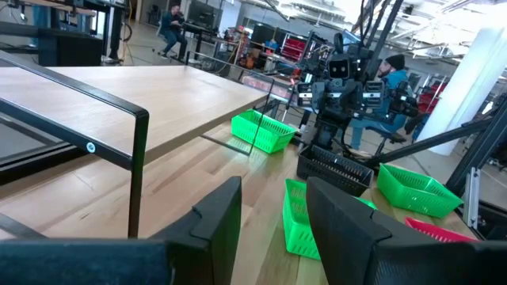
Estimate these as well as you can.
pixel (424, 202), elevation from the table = 2.9 centimetres
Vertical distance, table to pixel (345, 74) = 23.0 centimetres
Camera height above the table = 24.6 centimetres
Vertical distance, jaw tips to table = 19.1 centimetres
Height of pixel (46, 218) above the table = 0.0 centimetres
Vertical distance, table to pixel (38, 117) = 14.8 centimetres
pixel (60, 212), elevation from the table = 0.0 centimetres
